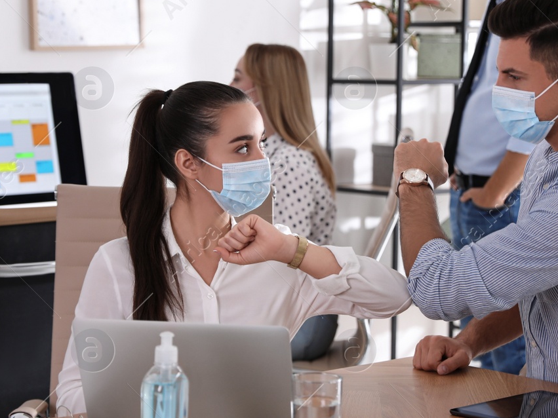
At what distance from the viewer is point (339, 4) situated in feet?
14.8

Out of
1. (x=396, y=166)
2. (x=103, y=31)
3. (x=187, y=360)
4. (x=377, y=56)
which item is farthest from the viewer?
(x=377, y=56)

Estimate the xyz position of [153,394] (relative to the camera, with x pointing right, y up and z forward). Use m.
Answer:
(-0.16, -0.23, 1.24)

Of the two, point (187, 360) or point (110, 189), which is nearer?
point (187, 360)

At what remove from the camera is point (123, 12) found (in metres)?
3.84

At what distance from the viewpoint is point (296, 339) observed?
2.83 meters

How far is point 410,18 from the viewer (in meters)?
4.53

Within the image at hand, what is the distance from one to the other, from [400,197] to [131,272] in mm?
560

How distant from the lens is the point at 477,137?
318cm

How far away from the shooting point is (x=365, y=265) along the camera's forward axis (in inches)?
71.9

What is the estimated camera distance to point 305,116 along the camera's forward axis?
11.0ft

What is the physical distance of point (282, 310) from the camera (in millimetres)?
1922

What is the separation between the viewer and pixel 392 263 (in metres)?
4.45

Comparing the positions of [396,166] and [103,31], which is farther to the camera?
[103,31]

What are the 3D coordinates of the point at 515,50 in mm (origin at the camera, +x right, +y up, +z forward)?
(459, 308, 1983)

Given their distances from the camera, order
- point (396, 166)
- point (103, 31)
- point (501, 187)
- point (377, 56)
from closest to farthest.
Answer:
point (396, 166) → point (501, 187) → point (103, 31) → point (377, 56)

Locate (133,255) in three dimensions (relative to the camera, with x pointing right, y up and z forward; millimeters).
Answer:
(-266, -84, 1818)

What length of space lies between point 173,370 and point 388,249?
3390 millimetres

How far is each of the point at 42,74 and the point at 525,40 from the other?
6.48 ft

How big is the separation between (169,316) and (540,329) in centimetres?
69

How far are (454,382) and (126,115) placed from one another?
2282 millimetres

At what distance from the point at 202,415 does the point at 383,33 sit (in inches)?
136

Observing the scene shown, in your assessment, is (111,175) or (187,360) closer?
(187,360)
